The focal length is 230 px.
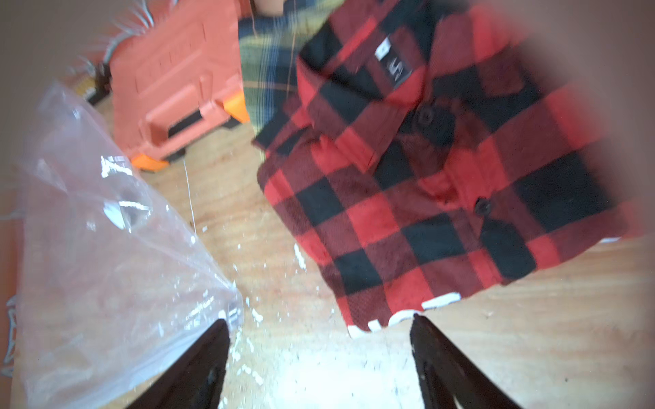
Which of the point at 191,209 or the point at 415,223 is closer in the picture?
the point at 415,223

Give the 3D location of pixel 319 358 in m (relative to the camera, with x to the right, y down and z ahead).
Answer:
(-0.003, 0.160, 0.250)

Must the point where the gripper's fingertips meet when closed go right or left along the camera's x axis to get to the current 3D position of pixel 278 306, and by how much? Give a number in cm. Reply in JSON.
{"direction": "left", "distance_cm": 5.3}

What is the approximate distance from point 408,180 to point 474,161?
0.159 ft

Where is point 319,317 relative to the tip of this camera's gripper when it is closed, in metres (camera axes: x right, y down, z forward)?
(-0.003, 0.069, 0.160)

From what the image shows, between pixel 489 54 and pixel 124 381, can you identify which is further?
pixel 124 381

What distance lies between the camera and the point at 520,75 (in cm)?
16.2

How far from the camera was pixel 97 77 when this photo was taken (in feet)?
1.603

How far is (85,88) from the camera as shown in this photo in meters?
0.500

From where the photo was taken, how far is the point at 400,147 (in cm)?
19.8

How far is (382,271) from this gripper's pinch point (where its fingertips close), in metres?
0.124

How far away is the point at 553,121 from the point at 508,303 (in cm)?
13.7

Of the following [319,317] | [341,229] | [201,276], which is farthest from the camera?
[201,276]

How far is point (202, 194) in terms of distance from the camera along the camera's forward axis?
34.7 centimetres

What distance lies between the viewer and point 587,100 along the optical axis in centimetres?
14.6

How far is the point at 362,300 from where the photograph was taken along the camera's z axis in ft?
0.699

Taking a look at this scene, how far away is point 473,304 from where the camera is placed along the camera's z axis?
0.202 metres

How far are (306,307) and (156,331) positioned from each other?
26.5 centimetres

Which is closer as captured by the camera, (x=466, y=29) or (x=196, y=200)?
(x=466, y=29)

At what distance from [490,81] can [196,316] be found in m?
0.413

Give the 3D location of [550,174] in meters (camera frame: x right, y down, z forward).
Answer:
(0.152, -0.017, 0.152)

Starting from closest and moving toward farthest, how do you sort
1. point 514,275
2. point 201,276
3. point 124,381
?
1. point 514,275
2. point 201,276
3. point 124,381

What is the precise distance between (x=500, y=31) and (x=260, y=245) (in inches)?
11.84

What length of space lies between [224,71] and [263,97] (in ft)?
0.250

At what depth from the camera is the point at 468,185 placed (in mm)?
175

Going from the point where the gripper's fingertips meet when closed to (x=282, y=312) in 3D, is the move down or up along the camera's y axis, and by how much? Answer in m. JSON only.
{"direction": "down", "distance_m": 0.073}

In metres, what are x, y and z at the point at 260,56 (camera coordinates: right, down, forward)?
(-0.068, -0.149, 0.252)
